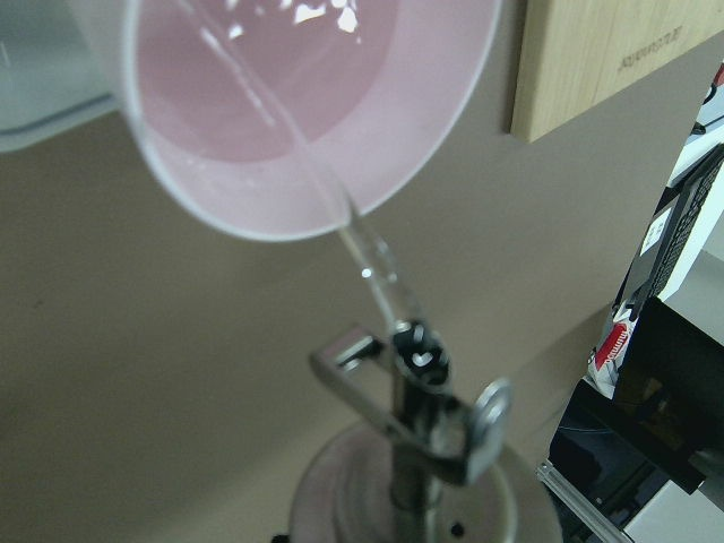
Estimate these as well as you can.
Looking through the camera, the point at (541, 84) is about 0.32 m away.
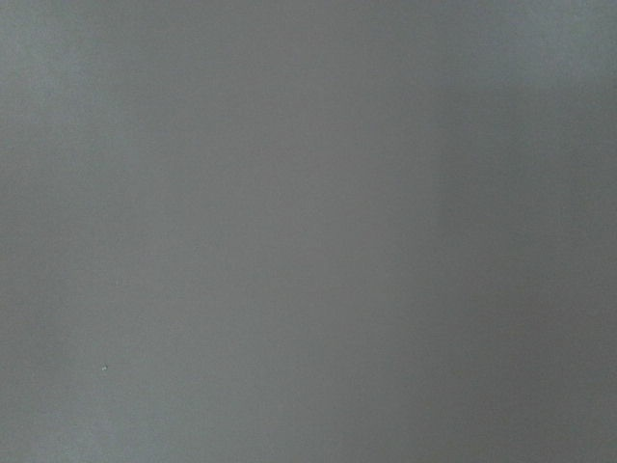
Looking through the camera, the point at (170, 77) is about 0.36 m away.
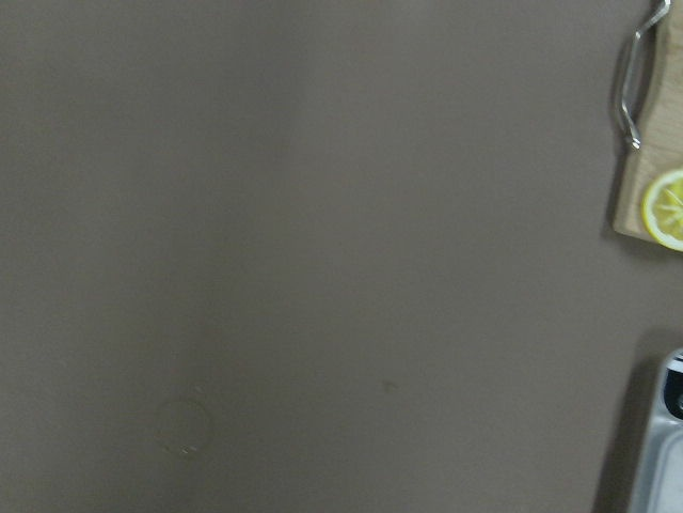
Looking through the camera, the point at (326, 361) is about 0.38 m away.
